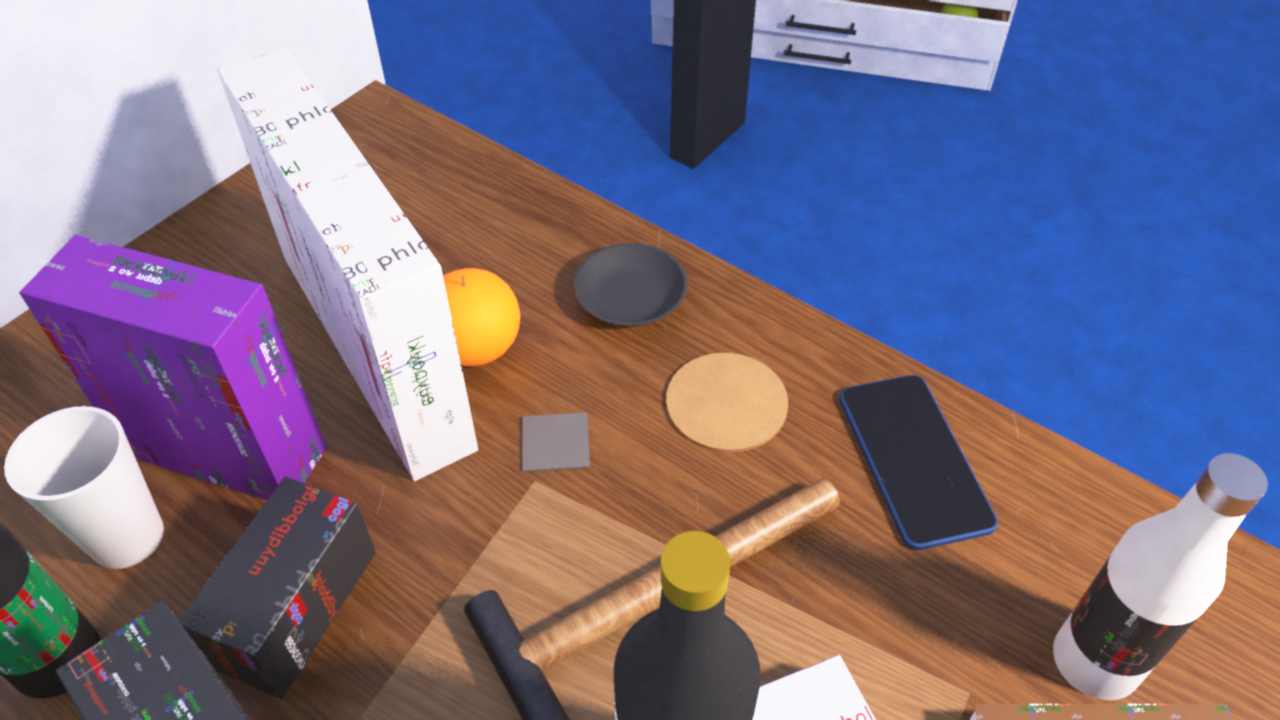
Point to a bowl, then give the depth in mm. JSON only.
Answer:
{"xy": [630, 284], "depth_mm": 980}

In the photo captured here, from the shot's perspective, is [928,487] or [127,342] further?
[928,487]

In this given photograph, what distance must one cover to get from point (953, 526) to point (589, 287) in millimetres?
376

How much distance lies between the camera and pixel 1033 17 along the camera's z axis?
8.250ft

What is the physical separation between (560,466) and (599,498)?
0.04 meters

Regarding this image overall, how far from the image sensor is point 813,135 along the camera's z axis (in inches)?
88.21

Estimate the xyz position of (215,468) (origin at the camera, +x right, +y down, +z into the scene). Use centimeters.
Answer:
(-32.5, 8.3, 82.5)

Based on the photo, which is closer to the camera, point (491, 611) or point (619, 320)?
point (491, 611)

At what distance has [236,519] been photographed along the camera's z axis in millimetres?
827

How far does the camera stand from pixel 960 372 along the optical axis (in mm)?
1837

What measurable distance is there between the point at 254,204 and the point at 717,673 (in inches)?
29.35

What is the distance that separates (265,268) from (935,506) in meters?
0.63

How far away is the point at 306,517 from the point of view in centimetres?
74.7

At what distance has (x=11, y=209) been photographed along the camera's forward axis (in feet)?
2.98

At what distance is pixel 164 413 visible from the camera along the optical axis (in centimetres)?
78.2

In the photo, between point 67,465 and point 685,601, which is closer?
point 685,601

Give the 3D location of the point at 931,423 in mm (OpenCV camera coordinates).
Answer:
(237, 52, 875)

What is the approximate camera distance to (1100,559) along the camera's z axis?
80.5 centimetres
